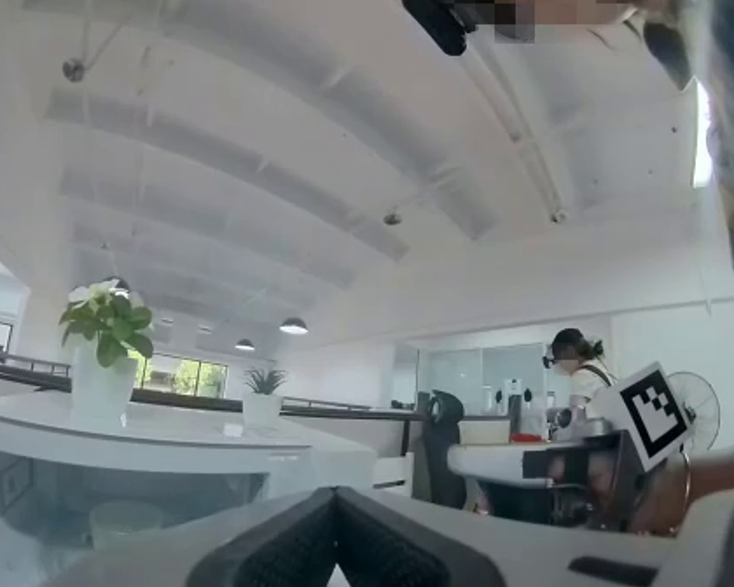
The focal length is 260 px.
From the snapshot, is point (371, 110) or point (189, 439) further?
point (371, 110)

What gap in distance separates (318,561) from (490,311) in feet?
12.725

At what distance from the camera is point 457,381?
5.018 metres

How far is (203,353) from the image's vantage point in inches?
198.07

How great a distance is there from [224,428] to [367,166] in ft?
10.932

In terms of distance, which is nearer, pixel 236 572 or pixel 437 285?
pixel 236 572

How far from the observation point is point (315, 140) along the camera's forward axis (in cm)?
280.9

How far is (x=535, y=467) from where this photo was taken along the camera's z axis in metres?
0.136

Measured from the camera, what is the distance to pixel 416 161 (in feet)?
9.764

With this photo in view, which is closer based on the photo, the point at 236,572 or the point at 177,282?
the point at 236,572

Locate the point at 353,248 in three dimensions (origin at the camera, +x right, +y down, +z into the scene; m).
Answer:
(-0.214, -0.762, 4.556)

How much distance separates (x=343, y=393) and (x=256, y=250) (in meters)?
3.132

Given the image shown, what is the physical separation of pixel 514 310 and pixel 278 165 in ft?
11.400

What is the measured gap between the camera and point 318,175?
10.802ft

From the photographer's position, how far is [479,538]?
0.163 feet

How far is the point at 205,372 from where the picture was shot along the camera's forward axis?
480.4 centimetres

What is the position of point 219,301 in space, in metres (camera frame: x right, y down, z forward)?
(-3.183, 0.073, 5.225)
